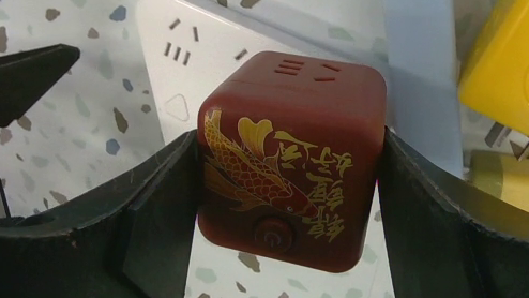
### Measure the width of the dark red cube from the image. In millimeters, please. Reply in plain English.
Looks like 54 millimetres.

### Determine the distance from the white power strip seen at 197,40 to the dark red cube seen at 290,133. In millimeters, please. Reply in plain English.
Just about 120 millimetres.

### In terms of depth, which comes first from the camera: the white power strip seen at 197,40 or the dark red cube? Reply in plain English.
Closer: the dark red cube

